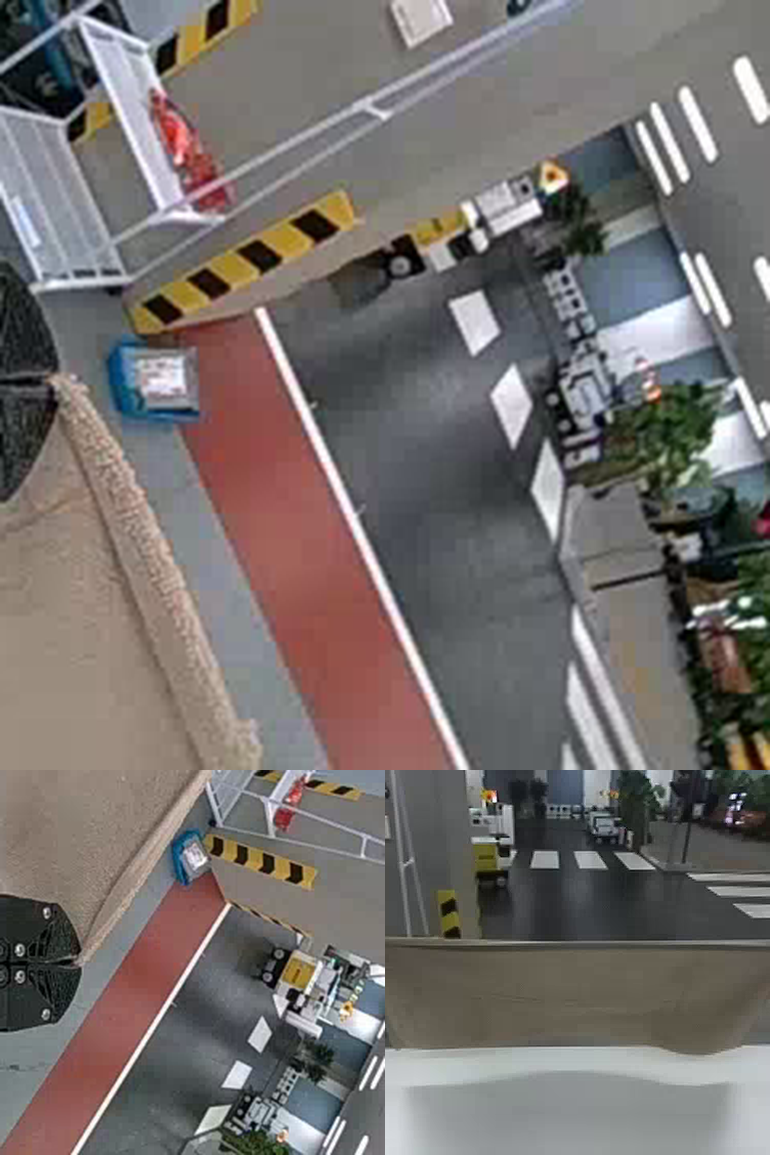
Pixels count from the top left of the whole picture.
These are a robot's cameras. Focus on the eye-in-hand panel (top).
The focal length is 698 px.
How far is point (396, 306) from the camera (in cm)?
482.0
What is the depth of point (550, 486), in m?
6.93
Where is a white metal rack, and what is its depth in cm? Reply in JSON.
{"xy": [43, 193], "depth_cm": 197.5}
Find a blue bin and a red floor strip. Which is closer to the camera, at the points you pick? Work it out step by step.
Blue bin: pixel (123, 383), depth ≈ 198.6 cm
Red floor strip: pixel (300, 544), depth ≈ 257.3 cm
Depths: 198.6 < 257.3
Answer: blue bin
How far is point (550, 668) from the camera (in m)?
4.56
